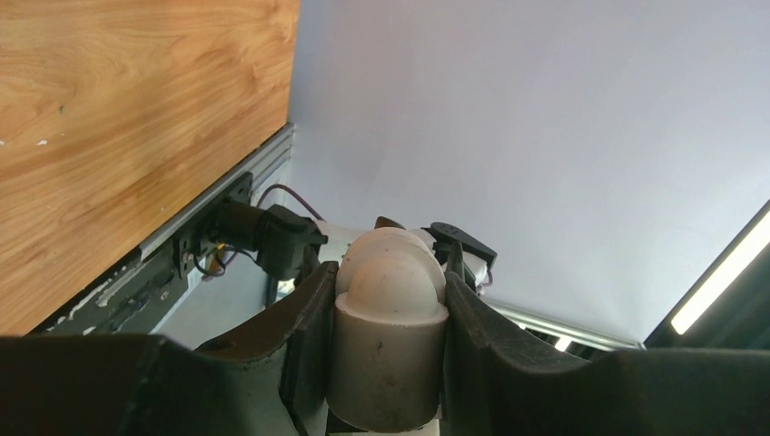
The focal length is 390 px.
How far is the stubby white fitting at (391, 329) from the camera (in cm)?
10.6
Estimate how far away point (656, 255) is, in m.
0.826
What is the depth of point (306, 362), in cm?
8.5
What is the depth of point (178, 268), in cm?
47.4
